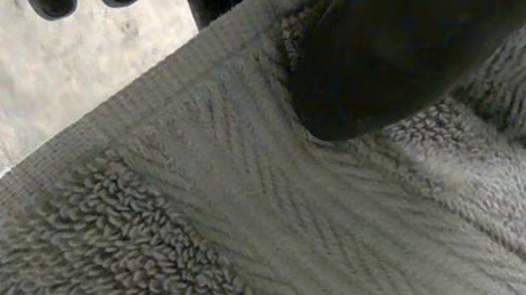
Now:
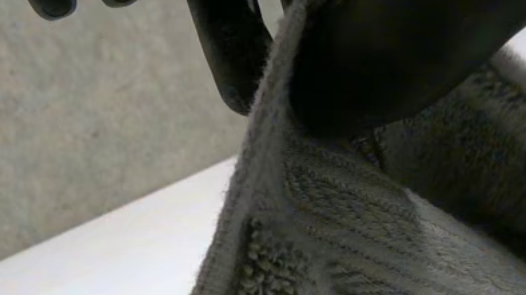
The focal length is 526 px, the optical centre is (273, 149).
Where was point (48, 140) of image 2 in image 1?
out of view
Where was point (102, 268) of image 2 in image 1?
out of view
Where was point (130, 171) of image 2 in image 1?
out of view
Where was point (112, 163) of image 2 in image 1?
out of view
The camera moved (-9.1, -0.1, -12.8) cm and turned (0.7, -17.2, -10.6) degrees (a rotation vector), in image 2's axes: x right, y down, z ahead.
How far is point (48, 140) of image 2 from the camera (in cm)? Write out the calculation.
In image 1: out of view, so can't triangulate
Estimated depth ≈ 63.0 cm
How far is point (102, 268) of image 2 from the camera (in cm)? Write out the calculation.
In image 1: out of view, so can't triangulate
Estimated depth ≈ 52.1 cm
